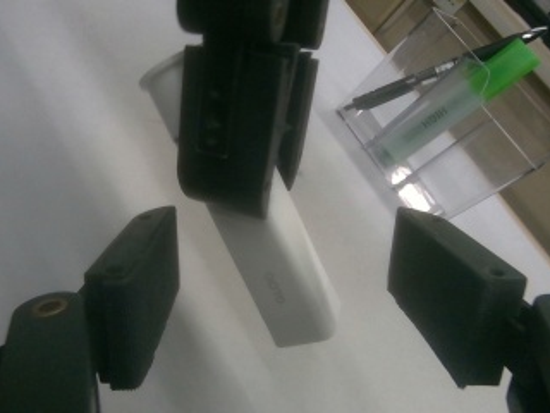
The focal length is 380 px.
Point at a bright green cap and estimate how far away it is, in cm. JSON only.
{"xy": [514, 61], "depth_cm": 25.9}
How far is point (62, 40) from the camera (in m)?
0.196
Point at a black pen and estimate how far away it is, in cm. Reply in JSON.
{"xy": [401, 86], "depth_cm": 27.9}
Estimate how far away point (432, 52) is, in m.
0.258
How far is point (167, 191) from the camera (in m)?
0.180
